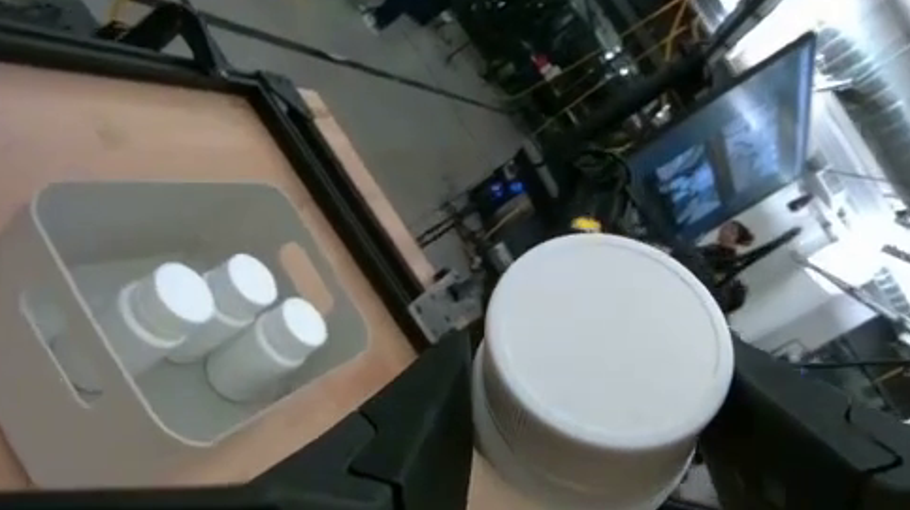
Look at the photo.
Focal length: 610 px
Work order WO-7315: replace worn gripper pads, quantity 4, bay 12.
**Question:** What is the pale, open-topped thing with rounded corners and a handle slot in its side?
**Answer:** It's a plastic storage bin.

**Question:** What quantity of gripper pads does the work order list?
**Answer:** 4 pads

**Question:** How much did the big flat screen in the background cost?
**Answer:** Can't tell from the photo.

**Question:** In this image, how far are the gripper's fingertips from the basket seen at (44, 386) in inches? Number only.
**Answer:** 10.2

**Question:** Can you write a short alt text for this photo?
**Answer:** A robot gripper holds a white-capped bottle near a bin of similar bottles in a workshop.

